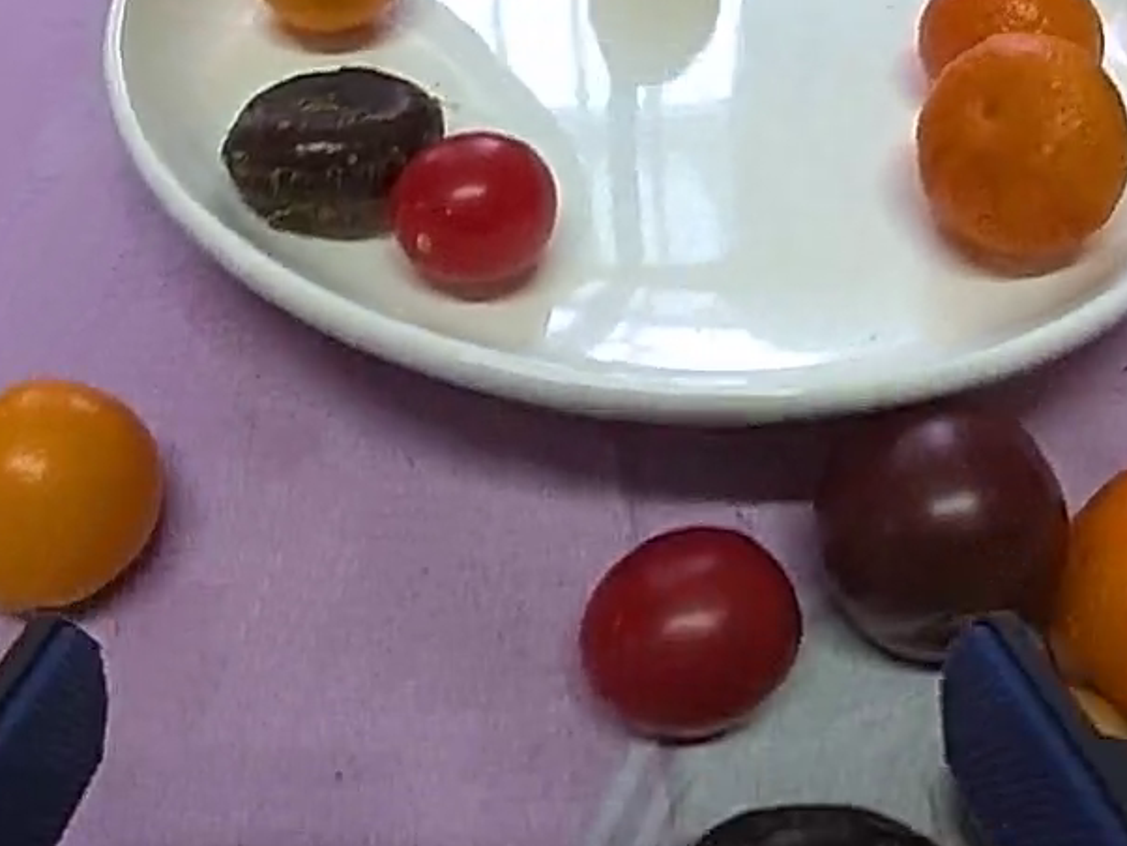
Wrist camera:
Give me the width of the red tomato seen at 687,633, please. -> About 0.031 m.
Between the red tomato seen at 687,633 and the small orange fruit seen at 1021,143, what's closest to the camera? -> The red tomato.
